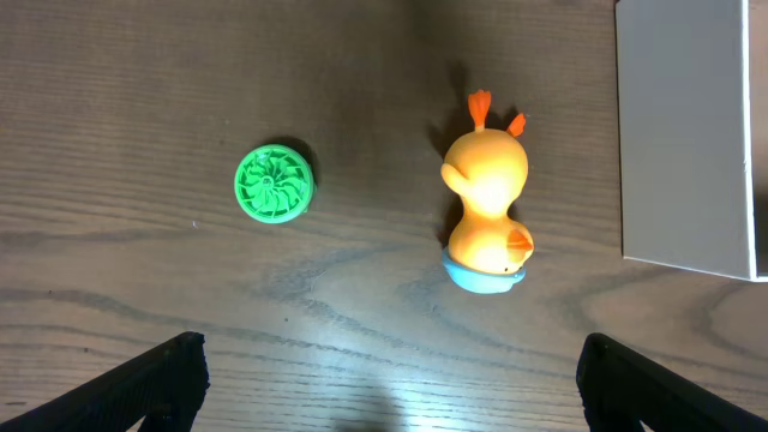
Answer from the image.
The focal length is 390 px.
### Work out how far the gripper fingertips are from the toy at [484, 169]. [cm] Use a full sentence.
Distance from the claw tips to the toy at [484, 169] is estimated at 16.4 cm.

